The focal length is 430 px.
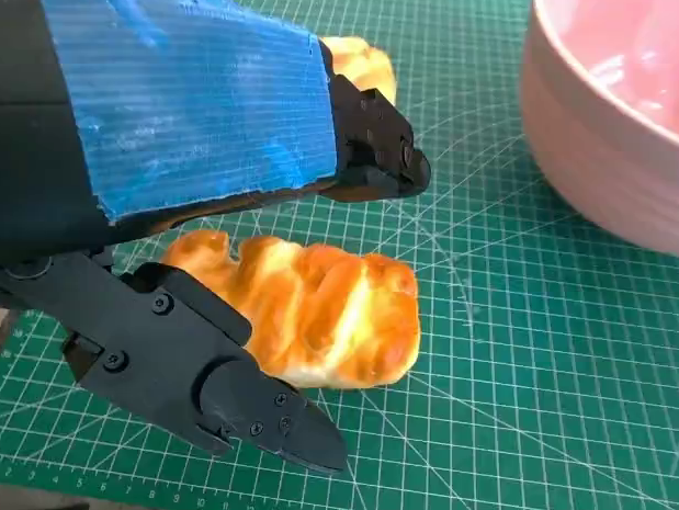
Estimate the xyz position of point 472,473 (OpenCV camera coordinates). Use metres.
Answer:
(0.054, 0.088, 0.172)

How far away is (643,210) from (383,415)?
0.450ft

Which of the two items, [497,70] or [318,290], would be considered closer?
[318,290]

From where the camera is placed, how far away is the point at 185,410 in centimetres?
8.3

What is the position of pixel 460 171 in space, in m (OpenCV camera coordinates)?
(0.074, -0.051, 0.263)

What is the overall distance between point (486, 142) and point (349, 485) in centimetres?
21.8

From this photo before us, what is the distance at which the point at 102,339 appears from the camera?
72mm

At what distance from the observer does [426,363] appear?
0.644 ft

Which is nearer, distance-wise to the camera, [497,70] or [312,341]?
[312,341]

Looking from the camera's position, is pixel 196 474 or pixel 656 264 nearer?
pixel 196 474

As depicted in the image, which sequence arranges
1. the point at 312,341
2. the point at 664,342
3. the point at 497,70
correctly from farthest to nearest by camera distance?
the point at 497,70 > the point at 664,342 > the point at 312,341

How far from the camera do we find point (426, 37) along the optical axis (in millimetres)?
340

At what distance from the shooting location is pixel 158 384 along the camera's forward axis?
7.9 centimetres

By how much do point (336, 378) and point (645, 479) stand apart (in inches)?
5.35

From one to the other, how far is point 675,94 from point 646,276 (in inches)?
5.53

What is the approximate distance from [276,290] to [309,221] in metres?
0.090

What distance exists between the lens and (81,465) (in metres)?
0.168

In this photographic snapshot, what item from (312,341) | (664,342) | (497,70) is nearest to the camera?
(312,341)

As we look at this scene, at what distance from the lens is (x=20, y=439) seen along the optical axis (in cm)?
17.2

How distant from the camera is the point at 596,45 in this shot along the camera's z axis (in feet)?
0.864

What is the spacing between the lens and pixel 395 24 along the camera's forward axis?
1.144 ft

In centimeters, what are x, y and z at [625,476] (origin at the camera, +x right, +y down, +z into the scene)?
(11.7, 9.1, 17.3)

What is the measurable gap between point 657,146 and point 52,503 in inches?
10.07
